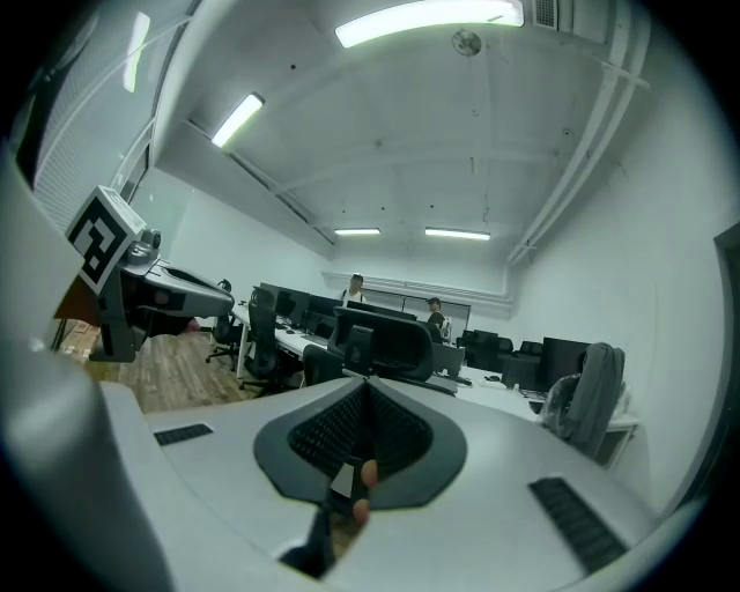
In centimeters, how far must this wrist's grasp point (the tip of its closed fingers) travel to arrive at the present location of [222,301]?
16.7

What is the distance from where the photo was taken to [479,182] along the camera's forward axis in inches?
91.48

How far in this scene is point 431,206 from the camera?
10.933 ft

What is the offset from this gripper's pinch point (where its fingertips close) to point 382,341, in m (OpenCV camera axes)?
(0.037, 0.086, 0.387)

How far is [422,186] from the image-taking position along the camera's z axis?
2.863 m

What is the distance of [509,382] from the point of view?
116.5cm

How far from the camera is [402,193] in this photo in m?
3.199

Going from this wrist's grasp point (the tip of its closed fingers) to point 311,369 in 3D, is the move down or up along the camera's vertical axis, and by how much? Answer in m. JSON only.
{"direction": "down", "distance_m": 0.220}

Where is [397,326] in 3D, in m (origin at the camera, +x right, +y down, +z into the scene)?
(0.071, 0.092, 0.478)

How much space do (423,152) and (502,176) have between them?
4.211ft

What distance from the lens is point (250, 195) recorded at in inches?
129.91

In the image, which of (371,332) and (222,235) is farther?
(222,235)

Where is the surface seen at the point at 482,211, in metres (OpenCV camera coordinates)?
(2.201, -1.638, 2.945)

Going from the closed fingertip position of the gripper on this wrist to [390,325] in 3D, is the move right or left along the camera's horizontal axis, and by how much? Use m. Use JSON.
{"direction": "right", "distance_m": 0.059}

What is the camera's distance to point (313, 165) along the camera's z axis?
9.367 feet

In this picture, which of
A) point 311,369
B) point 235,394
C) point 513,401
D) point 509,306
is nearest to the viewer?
point 311,369

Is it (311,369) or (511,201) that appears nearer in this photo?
(311,369)

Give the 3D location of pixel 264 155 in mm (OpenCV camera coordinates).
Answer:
(-2129, -2735, 2602)

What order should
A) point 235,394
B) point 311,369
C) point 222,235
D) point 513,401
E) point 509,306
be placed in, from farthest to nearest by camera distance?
point 509,306
point 222,235
point 235,394
point 513,401
point 311,369

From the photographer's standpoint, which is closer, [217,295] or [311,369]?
[217,295]

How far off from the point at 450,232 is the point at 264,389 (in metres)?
3.736

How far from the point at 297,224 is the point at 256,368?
429.3cm

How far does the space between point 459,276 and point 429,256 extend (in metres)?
0.964

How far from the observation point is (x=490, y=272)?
3782 millimetres

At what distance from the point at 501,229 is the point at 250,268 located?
574.5 cm

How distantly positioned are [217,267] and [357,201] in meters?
3.406

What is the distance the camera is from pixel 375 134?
6.599 feet
